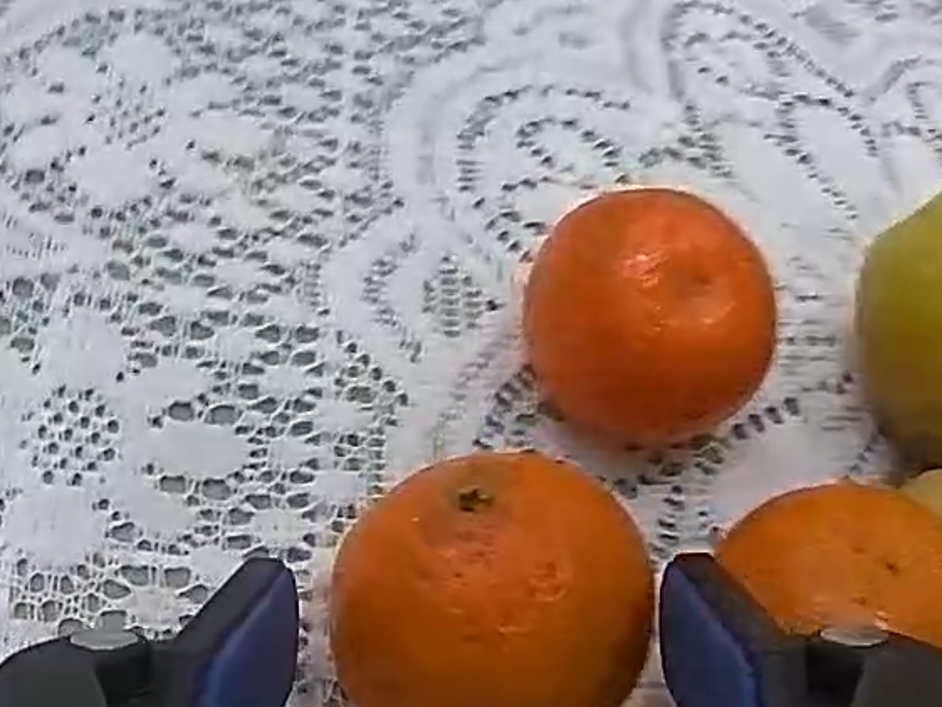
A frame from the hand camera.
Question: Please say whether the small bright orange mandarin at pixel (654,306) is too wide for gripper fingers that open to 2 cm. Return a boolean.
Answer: True

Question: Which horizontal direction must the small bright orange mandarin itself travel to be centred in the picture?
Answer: Left.

